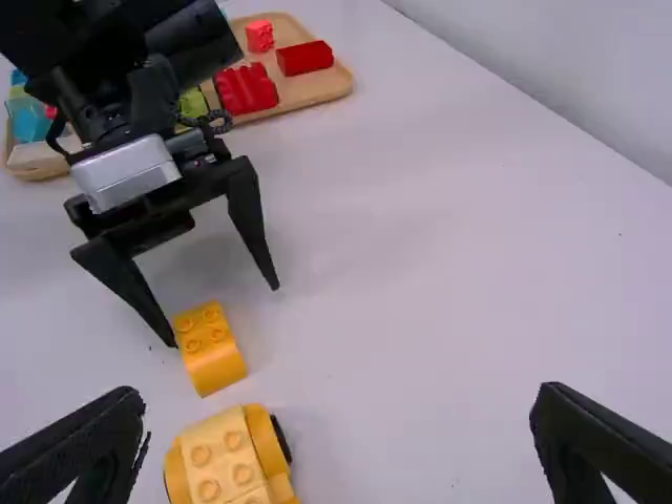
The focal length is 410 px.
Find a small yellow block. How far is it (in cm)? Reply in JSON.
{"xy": [211, 354], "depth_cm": 24.7}
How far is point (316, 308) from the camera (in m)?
0.292
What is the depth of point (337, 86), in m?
0.489
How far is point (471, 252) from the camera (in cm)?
31.9
